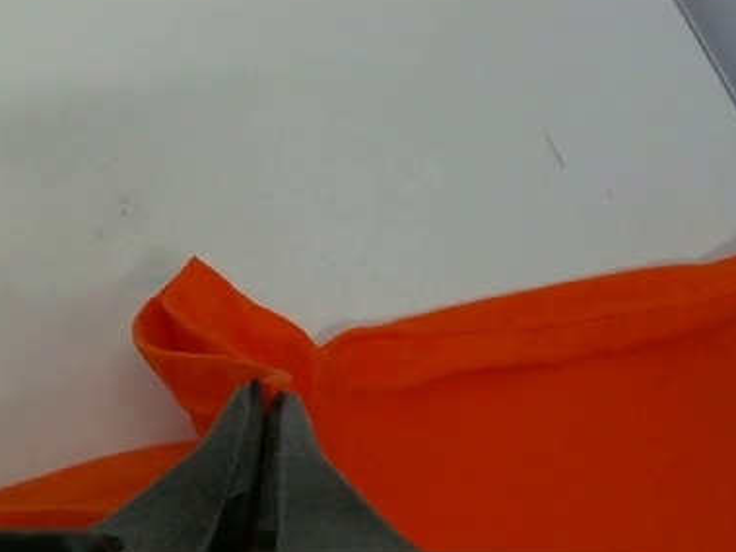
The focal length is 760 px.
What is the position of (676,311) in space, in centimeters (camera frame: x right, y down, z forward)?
(18.4, 2.2, 47.0)

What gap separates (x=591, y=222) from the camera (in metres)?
0.479

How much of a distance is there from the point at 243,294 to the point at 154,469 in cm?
8.9

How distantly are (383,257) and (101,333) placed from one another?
147 mm

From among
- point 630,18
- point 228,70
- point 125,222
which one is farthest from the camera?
point 630,18

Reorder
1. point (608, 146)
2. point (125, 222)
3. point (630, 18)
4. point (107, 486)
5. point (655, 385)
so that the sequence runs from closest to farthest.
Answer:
point (107, 486) → point (125, 222) → point (655, 385) → point (608, 146) → point (630, 18)

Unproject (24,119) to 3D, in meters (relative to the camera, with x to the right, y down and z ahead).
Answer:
(-0.140, -0.064, 0.301)

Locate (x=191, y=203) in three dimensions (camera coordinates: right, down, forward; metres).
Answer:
(-0.077, -0.032, 0.328)

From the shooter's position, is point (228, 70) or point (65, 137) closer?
point (65, 137)

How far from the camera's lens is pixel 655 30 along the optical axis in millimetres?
620

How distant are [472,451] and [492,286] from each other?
9.4 cm

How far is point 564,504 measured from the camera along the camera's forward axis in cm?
37.5

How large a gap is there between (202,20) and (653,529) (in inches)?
13.66

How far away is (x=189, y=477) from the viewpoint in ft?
0.315

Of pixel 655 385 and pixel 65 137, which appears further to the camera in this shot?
pixel 655 385

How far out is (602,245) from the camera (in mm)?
477

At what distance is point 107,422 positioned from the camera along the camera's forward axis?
0.272 metres

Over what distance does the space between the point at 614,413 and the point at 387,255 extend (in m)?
0.156

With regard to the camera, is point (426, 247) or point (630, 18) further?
point (630, 18)

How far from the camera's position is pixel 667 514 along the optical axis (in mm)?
413

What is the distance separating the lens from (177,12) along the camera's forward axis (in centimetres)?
36.7

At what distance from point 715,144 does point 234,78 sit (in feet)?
1.314

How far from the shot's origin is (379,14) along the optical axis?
448mm
